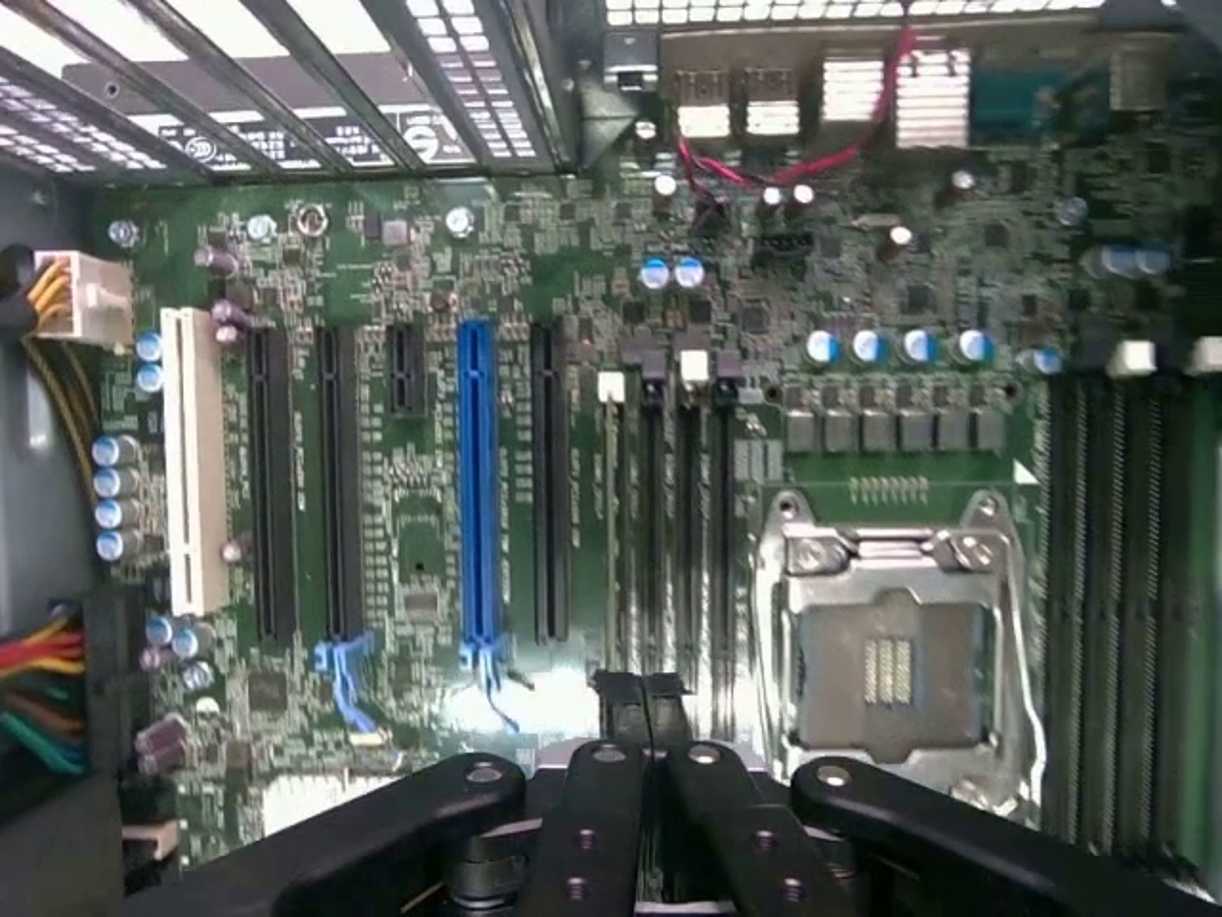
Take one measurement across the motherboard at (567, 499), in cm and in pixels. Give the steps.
Physical size ≈ 30.1 cm
Edge pixels: (129, 509), (1169, 486)
Size in pixels = √((1169 − 129)² + (509 − 486)²) = 1040 px
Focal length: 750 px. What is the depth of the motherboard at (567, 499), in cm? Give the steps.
Depth = focal length × physical size ÷ size in pixels = 750 × 30.1 ÷ 1040 = 21.7 cm
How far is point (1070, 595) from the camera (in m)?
0.210
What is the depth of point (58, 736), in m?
0.197
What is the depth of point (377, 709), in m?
0.224
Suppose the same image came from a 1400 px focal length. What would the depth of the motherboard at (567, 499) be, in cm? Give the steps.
Depth = focal length × physical size ÷ size in pixels = 1400 × 30.1 ÷ 1040 = 40.5 cm
